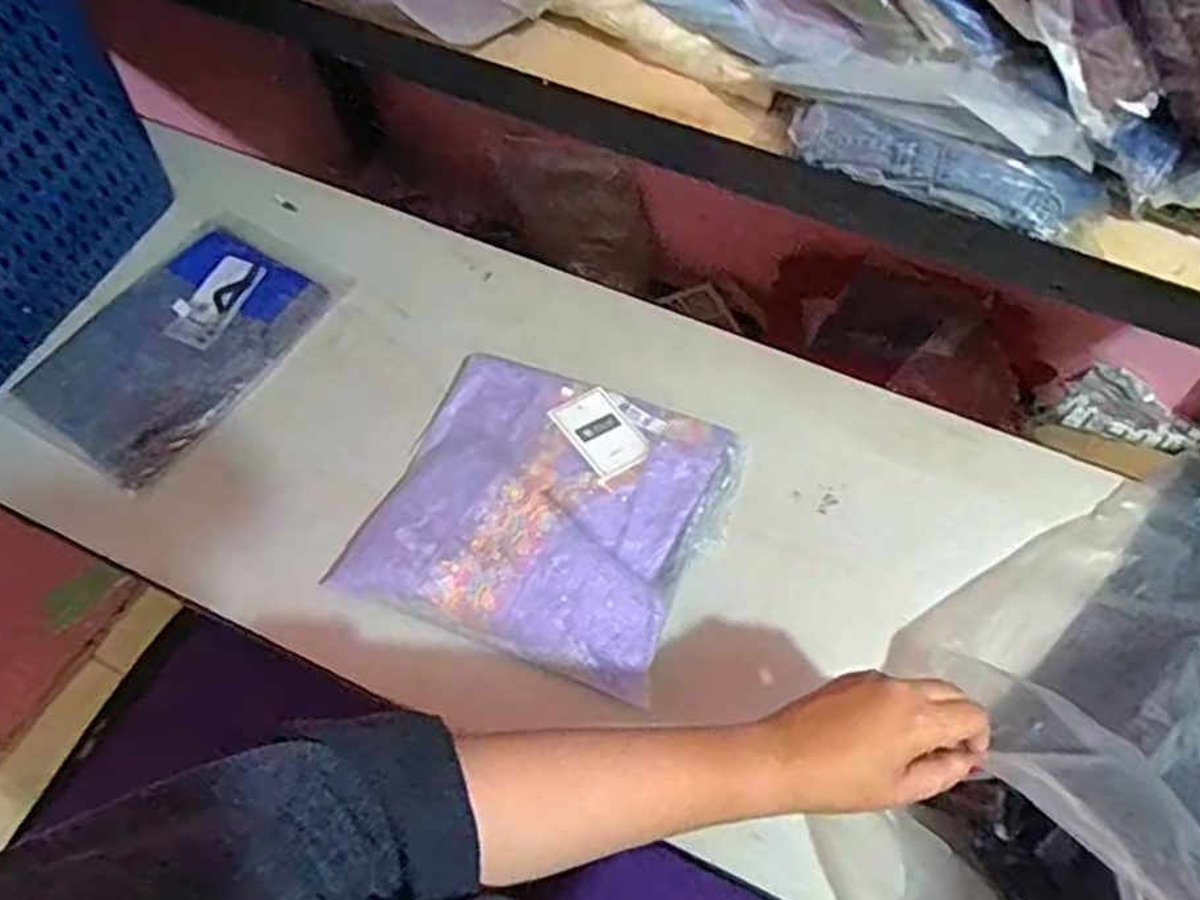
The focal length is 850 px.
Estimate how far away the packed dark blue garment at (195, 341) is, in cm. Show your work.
Edge pixels: (65, 448), (282, 247)
Physical size ≈ 28.4 cm
Size in the image = √((282 - 65)² + (448 - 247)²) = 296 px
Depth = focal length × physical size / size in the image = 850 × 28.4 / 296 = 81.6 cm
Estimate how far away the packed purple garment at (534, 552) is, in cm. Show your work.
Edge pixels: (323, 576), (649, 702)
Physical size ≈ 29.9 cm
Size in the image = √((649 - 323)² + (702 - 576)²) = 350 px
Depth = focal length × physical size / size in the image = 850 × 29.9 / 350 = 72.6 cm
